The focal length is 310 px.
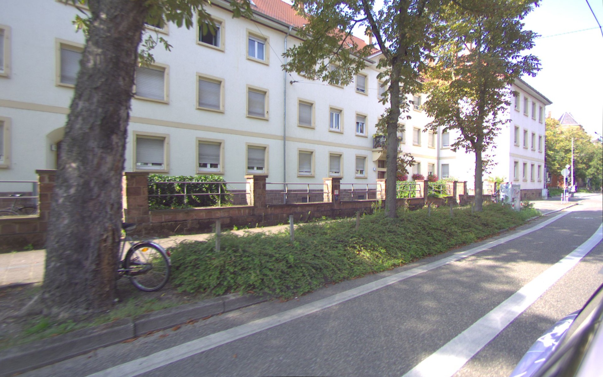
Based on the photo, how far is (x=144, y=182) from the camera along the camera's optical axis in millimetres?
7952

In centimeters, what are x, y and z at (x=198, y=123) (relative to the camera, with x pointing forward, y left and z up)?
(1498, 478, 285)

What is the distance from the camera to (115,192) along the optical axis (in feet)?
12.3

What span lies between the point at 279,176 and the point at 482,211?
10.5 metres

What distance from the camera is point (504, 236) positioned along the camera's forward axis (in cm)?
898

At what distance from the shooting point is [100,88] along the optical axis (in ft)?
12.0

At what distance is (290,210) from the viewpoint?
35.9 ft

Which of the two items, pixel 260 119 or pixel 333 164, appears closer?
pixel 260 119

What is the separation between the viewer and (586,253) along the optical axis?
6.69 m

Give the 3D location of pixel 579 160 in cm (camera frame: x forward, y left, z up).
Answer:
(6186, -5601, 460)

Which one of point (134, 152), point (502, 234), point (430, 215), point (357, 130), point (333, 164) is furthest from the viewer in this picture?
point (357, 130)

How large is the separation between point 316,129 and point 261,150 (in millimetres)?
4312

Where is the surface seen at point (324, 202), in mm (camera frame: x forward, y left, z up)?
(11957, -1026, -634)

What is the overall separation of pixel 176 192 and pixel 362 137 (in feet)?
54.7

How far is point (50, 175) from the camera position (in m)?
11.6

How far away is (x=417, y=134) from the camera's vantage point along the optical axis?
92.8ft

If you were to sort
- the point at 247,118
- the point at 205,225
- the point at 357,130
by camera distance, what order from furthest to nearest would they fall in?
the point at 357,130
the point at 247,118
the point at 205,225

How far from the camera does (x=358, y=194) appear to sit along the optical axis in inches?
894

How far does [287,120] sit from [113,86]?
1502 centimetres

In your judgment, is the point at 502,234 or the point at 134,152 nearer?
the point at 502,234

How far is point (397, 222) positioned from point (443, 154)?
87.3 ft

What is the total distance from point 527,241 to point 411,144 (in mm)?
20089

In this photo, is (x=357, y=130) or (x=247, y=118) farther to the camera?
(x=357, y=130)
